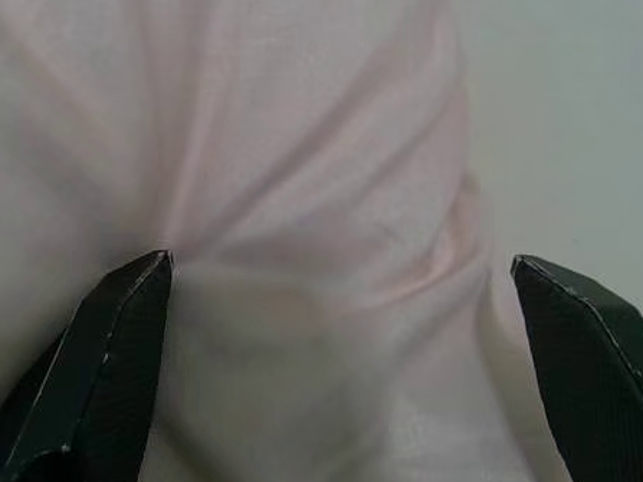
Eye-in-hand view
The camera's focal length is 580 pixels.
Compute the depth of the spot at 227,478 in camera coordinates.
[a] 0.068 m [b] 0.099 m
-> [b] 0.099 m
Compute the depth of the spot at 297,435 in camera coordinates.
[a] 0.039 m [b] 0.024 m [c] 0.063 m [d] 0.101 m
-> [d] 0.101 m
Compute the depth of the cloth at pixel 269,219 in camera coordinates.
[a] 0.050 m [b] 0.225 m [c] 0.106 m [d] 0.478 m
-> [c] 0.106 m
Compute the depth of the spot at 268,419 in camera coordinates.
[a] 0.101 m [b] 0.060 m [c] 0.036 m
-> [a] 0.101 m
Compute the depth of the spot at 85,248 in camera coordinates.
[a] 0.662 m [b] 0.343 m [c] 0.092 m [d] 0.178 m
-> [c] 0.092 m
